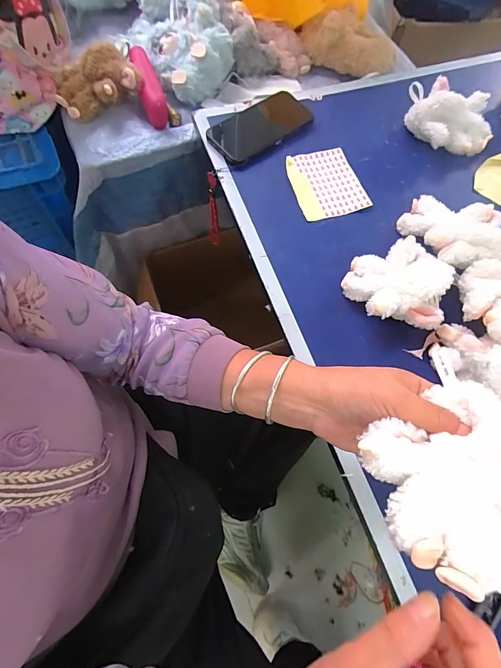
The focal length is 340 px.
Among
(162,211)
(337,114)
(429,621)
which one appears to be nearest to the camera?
(429,621)

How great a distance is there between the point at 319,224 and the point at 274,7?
0.433 metres

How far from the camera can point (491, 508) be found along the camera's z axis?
0.199 m

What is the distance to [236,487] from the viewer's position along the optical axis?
2.266ft

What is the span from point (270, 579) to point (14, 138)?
0.976 metres

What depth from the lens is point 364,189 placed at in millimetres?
514

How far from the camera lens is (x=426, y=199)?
18.96 inches

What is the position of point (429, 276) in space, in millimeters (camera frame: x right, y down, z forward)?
(205, -65, 395)

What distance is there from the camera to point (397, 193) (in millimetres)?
520

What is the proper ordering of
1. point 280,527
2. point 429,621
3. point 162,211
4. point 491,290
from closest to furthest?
point 429,621 → point 491,290 → point 162,211 → point 280,527

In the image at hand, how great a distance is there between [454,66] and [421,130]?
231 mm

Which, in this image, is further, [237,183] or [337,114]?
[337,114]

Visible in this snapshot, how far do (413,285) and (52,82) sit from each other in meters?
0.600

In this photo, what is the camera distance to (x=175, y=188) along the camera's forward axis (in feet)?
2.049

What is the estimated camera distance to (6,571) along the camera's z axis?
21.4 centimetres

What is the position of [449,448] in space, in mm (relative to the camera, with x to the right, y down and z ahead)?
(131, 75, 226)

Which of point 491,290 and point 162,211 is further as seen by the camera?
point 162,211

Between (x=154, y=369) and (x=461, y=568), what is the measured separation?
0.926ft

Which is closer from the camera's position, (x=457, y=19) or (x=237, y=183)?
(x=237, y=183)

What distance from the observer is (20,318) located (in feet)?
0.820

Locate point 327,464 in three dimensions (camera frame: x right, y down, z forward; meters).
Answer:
(0.194, 0.328, 0.864)

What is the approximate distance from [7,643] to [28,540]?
5.5 cm

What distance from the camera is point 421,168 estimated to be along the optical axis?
534 millimetres
